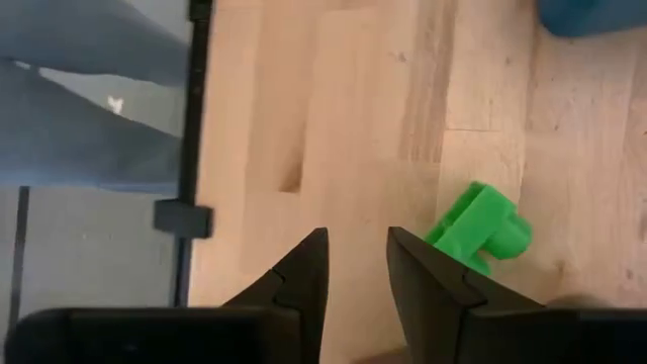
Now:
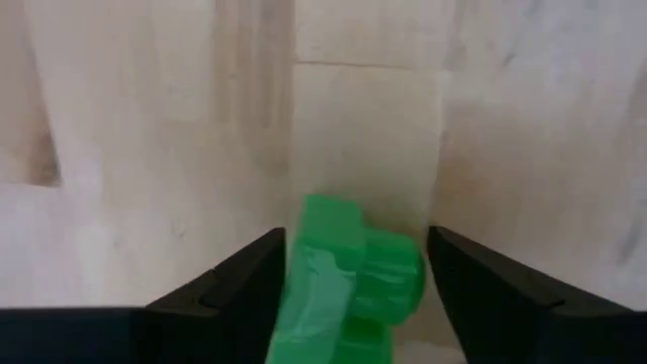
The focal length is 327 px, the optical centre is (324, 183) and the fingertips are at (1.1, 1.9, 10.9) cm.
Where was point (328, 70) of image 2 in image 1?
[462, 133]
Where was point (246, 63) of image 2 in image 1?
[419, 129]
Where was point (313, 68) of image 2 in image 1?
[455, 132]
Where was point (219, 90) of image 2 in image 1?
[406, 142]
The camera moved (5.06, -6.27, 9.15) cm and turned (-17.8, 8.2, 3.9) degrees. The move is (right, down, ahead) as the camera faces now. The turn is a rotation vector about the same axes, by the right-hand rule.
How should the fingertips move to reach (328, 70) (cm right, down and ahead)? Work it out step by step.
Match in image 1: (462, 133)
Lens distortion: small
With the camera's turn undone = (462, 133) rotated by (17.8, -8.2, -3.9) degrees = (413, 17)
Shift in x = 413 - 328 = 85 px
Pixels from centre = 413 - 324 = 89 px
Depth = (focal length * move right - pixels from centre * move ahead) / shift = (327 * 5.06 - 89 * 9.15) / 85 = (1654.62 - 814.35) / 85 = 840.27 / 85 = 9.9 cm
Right of the camera = (x - centre x) * depth / focal length = (328 - 324) * 9.9 / 327 = 0.1 cm
Down from the camera = (y - centre y) * depth / focal length = (70 - 183) * 9.9 / 327 = -3.4 cm
Offset = (right, down, depth) - fingertips = (0.1, -3.4, 9.9) - (1.1, 1.9, 10.9) = (-1.0, -5.3, -1.0) cm
Between the fingers? no
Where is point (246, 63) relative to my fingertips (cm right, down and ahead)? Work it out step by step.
Match in image 1: (419, 129)
Lens distortion: small
With the camera's turn undone = (419, 129) rotated by (17.8, -8.2, -3.9) degrees = (369, 13)
Shift in x = 369 - 246 = 123 px
Pixels from centre = 369 - 324 = 45 px
Depth = (focal length * move right - pixels from centre * move ahead) / shift = (327 * 5.06 - 45 * 9.15) / 123 = (1654.62 - 411.75) / 123 = 1242.87 / 123 = 10.1 cm
Right of the camera = (x - centre x) * depth / focal length = (246 - 324) * 10.1 / 327 = -2.4 cm
Down from the camera = (y - centre y) * depth / focal length = (63 - 183) * 10.1 / 327 = -3.7 cm
Offset = (right, down, depth) - fingertips = (-2.4, -3.7, 10.1) - (1.1, 1.9, 10.9) = (-3.5, -5.6, -0.8) cm
Between the fingers? no
